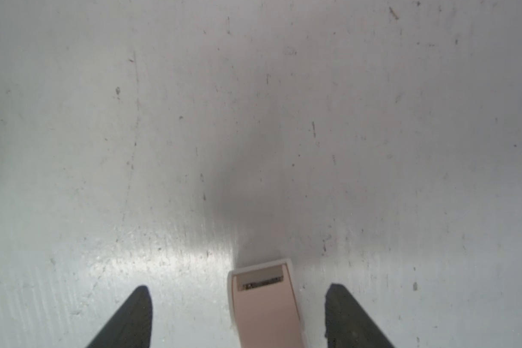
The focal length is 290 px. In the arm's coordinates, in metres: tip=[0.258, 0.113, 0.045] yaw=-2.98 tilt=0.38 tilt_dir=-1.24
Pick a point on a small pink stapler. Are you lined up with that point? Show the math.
Small pink stapler: at (269, 321)
Spot straight below the gripper: (238, 251)
Offset right in the image ≈ 0.012 m
Offset up in the image ≈ -0.017 m
Image right, in the arm's axes = (cos(yaw), sin(yaw)) = (cos(-2.98), sin(-2.98)) = (-0.987, -0.161)
Image up, in the arm's axes = (-sin(yaw), cos(yaw)) = (0.161, -0.987)
Move = offset right × image right + offset up × image up = 0.012 × (-0.987, -0.161) + (-0.017) × (0.161, -0.987) = (-0.015, 0.015) m
New position = tip + move = (0.258, 0.113) + (-0.015, 0.015) = (0.243, 0.128) m
Length of the move = √((-0.015)² + 0.015²) = 0.021 m
Lined up (within 0.02 m)? 0.021 ≥ 0.02, so no
